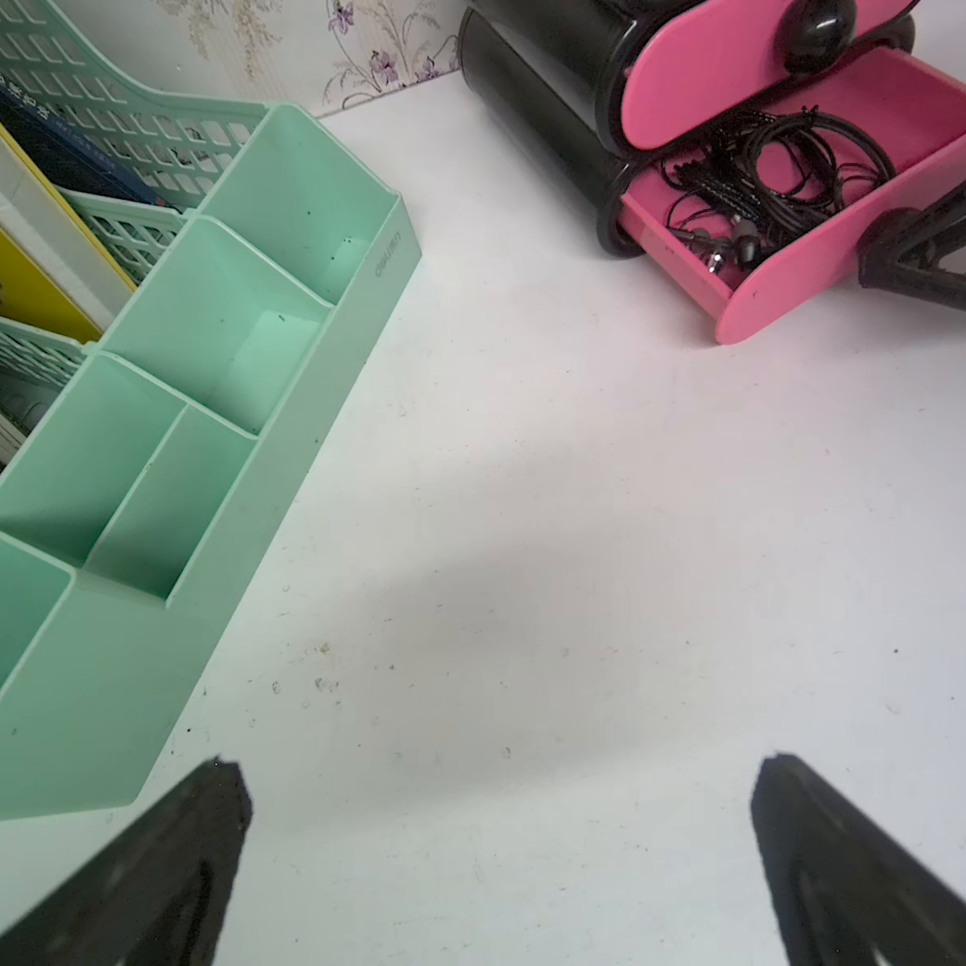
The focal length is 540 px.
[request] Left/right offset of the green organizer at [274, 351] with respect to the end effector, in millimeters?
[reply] left: 128 millimeters
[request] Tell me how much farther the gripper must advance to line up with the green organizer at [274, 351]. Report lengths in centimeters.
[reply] roughly 24.3 centimeters
